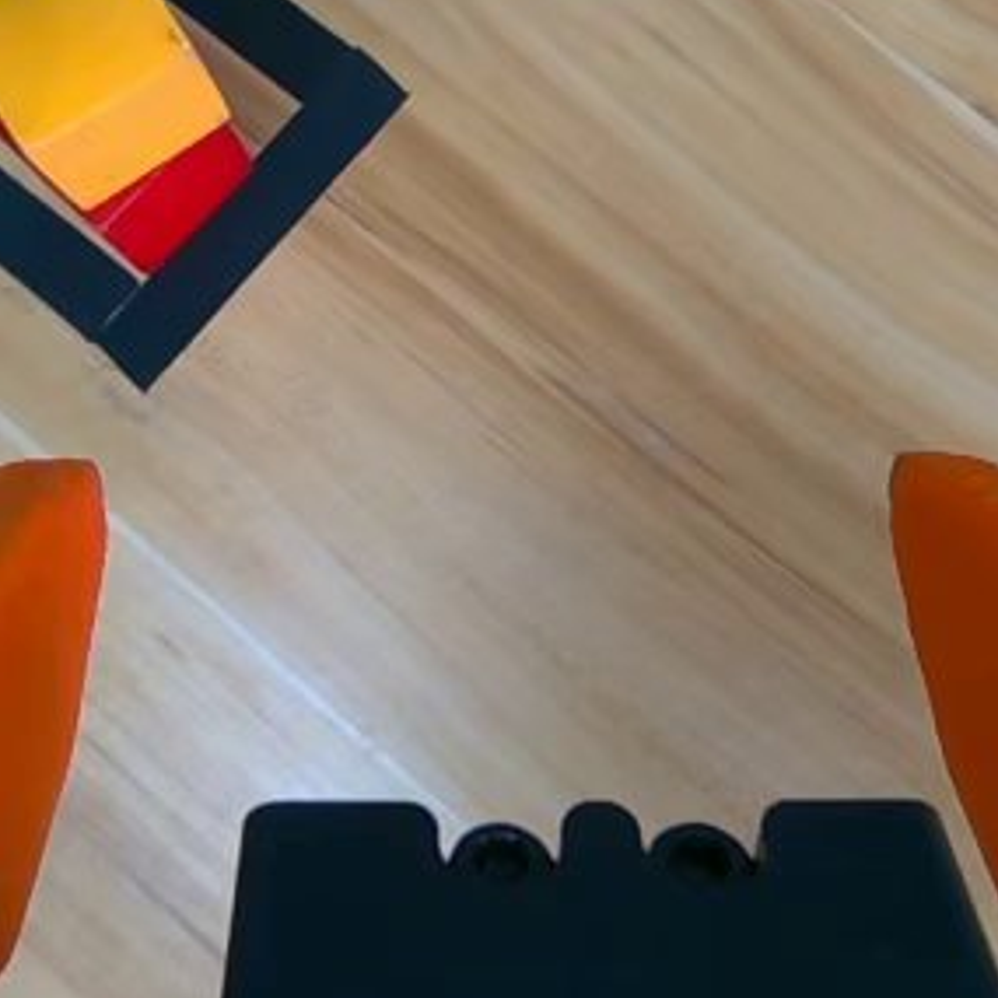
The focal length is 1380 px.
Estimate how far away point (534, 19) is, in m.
0.355
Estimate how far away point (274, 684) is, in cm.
33.3
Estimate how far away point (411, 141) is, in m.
0.352
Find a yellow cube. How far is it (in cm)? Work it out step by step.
Pixel: (75, 47)
Opposite edges: (2, 118), (170, 11)
Size in pixels = √((170 - 2)² + (118 - 11)²) = 199 px
True size ≈ 4.0 cm
Distance = focal length · true size / size in pixels = 1380 · 4.0 / 199 = 27.7 cm
